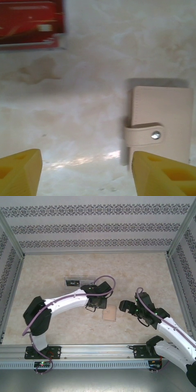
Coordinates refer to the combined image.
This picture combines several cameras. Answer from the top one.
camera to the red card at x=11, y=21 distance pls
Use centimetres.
Around 12.7 cm.
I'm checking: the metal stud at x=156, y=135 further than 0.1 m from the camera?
Yes.
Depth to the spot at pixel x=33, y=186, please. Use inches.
Around 3.2 in.
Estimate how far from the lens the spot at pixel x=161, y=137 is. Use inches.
Around 7.1 in.
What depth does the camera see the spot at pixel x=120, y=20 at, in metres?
Around 0.183 m.
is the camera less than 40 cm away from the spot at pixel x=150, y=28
Yes.
